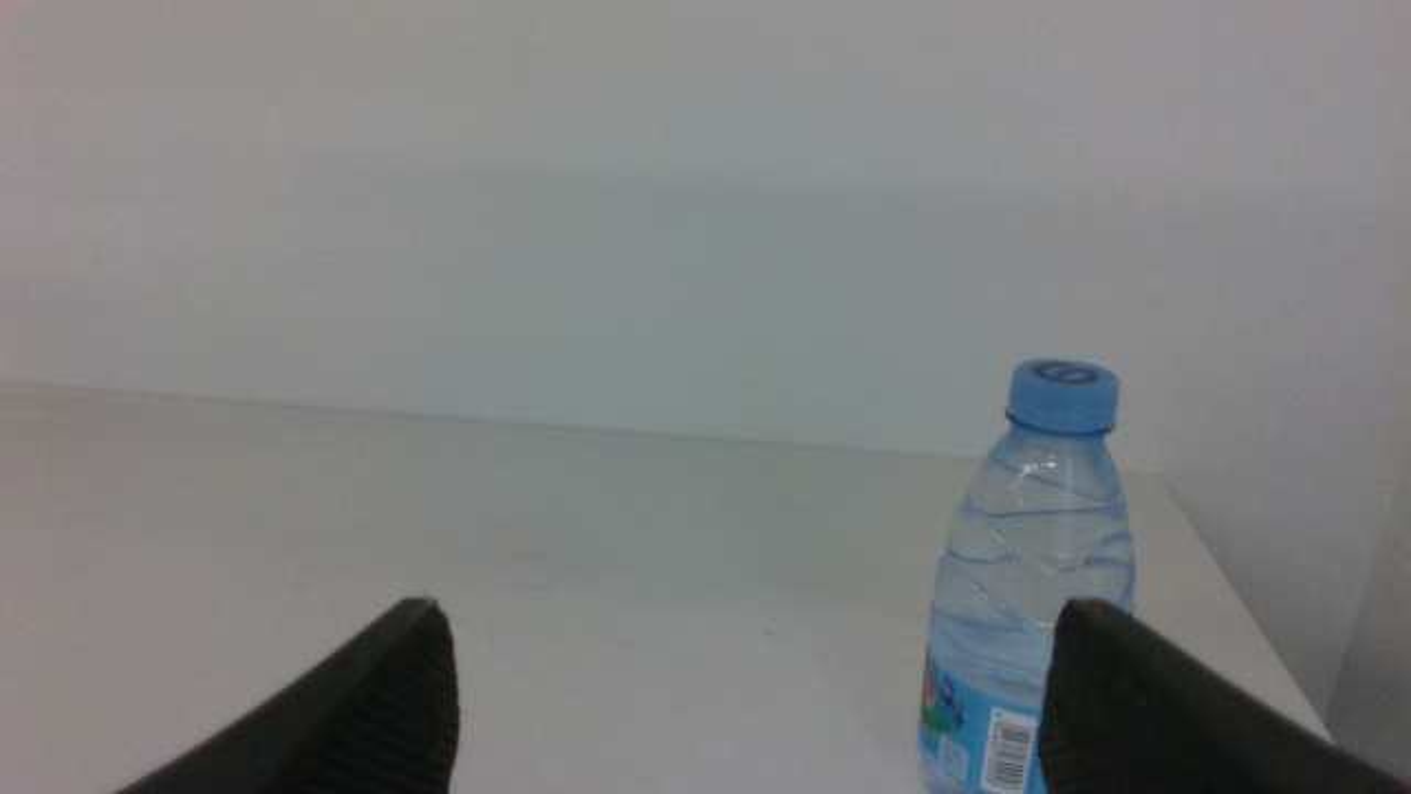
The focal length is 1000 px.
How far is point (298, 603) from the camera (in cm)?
46.5
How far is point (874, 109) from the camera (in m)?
0.58
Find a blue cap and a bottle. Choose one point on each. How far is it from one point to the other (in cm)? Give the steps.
Blue cap: pixel (1061, 389), depth ~ 30.2 cm
Bottle: pixel (1037, 554), depth ~ 31.1 cm
Difference in the image plane ~ 5.2 cm
Depth difference = 31.1 - 30.2 = 0.9 cm
Distance = sqrt(difference in the image plane**2 + depth difference**2) = sqrt(5.2**2 + 0.9**2) = 5.3 cm
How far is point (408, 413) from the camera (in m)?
0.70
